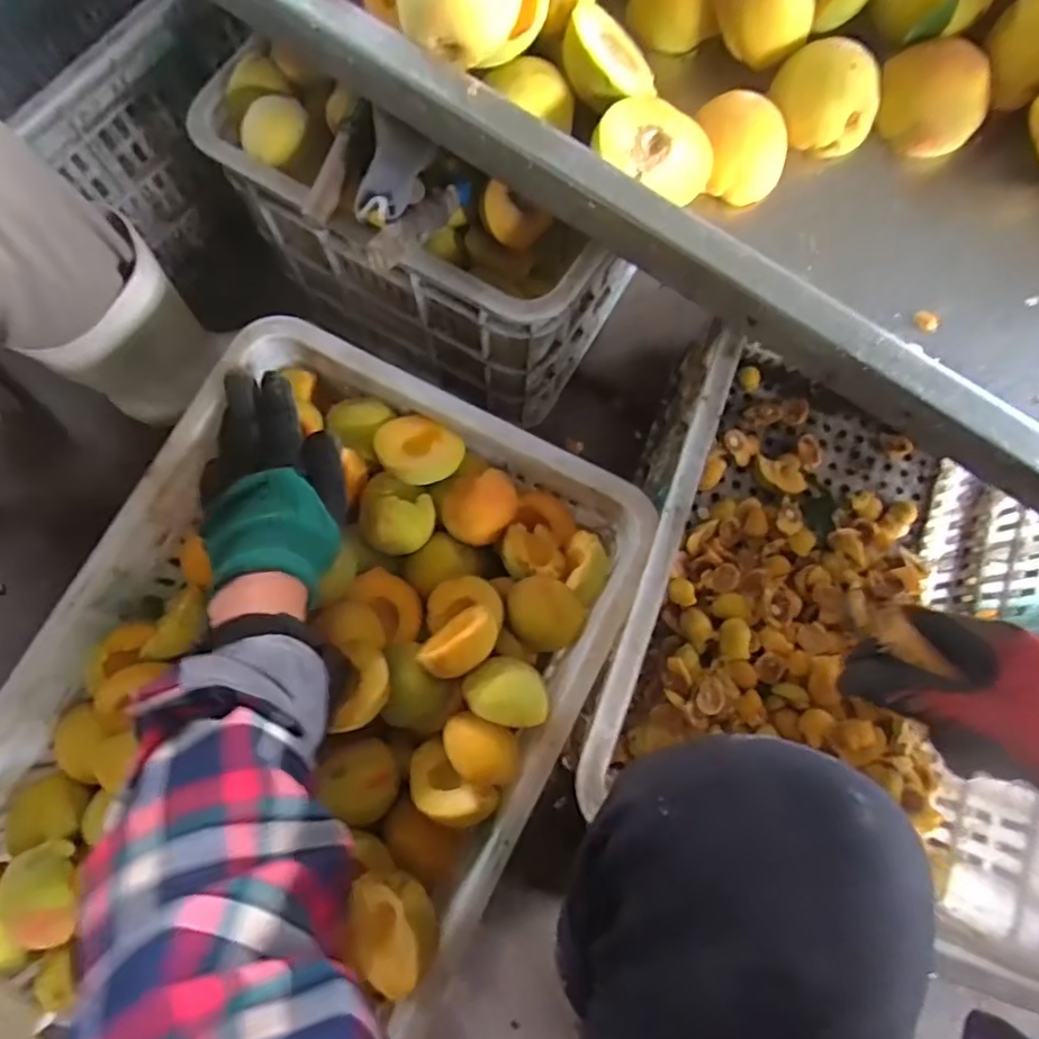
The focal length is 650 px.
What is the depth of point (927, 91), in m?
0.356
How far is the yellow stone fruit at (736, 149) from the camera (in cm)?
36.8
